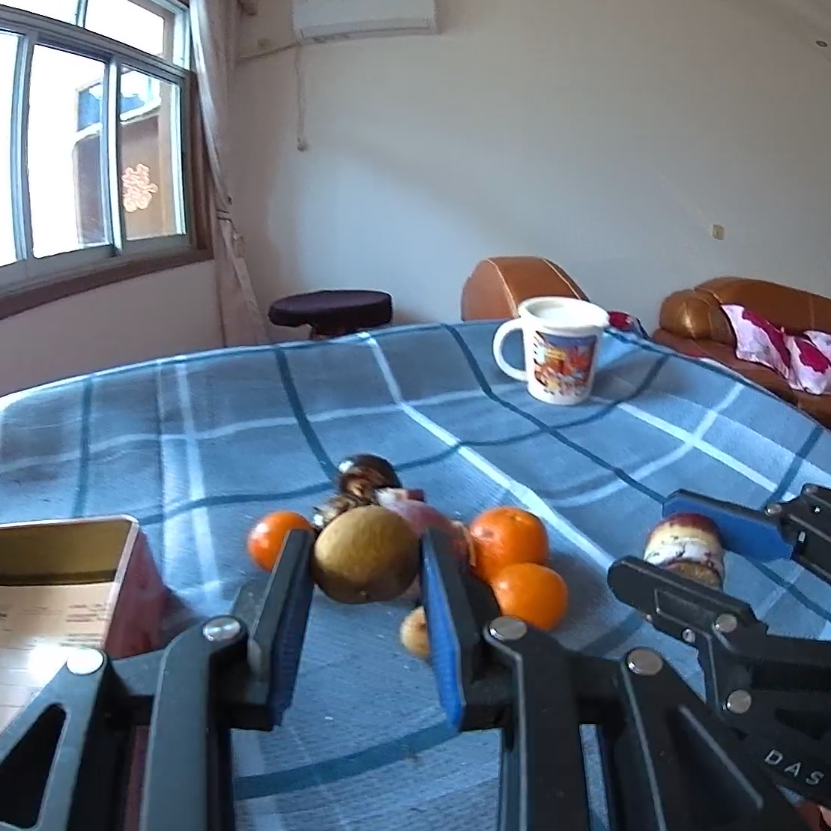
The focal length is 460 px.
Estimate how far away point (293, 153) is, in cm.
221.9
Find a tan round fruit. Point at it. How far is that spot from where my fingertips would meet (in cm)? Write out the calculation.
Where the fingertips would meet: pixel (364, 545), depth ≈ 13.1 cm
Tan round fruit: pixel (368, 554), depth ≈ 10.5 cm
Forward = object depth - fingertip depth = 10.5 - 13.1 = -2.6 cm
Right of the fingertips ≈ 0.1 cm
Down from the fingertips ≈ -0.5 cm
Total distance = √(forward² + right² + down²) = √((-2.6)² + 0.1² + (-0.5)²) = 2.6 cm
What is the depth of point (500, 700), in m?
0.065
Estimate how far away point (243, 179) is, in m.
2.301
